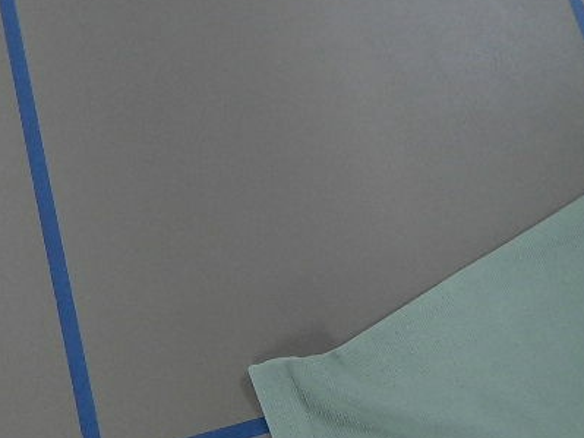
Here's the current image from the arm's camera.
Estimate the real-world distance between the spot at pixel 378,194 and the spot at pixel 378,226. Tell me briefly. roughly 22 millimeters
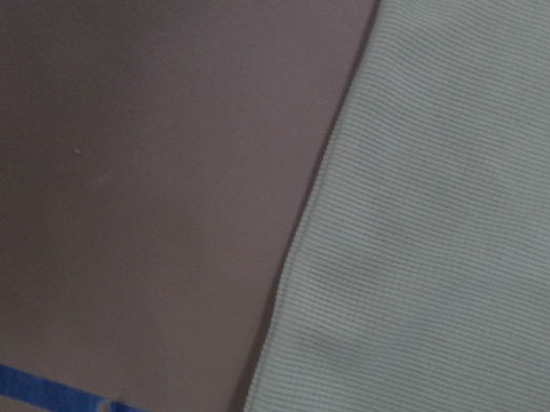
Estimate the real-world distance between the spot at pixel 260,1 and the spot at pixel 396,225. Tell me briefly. roughly 97 millimeters
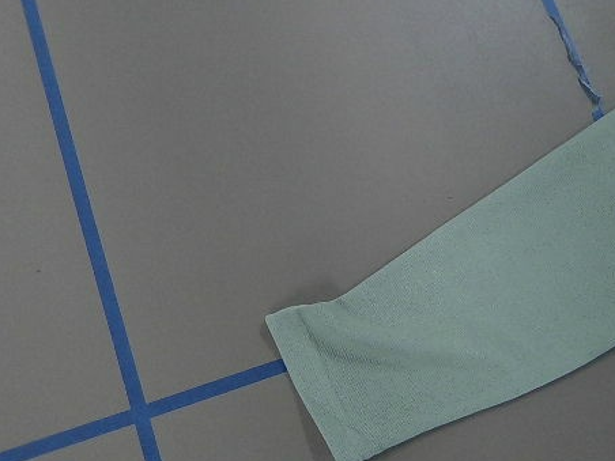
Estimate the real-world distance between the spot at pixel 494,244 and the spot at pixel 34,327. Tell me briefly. roughly 329 millimeters
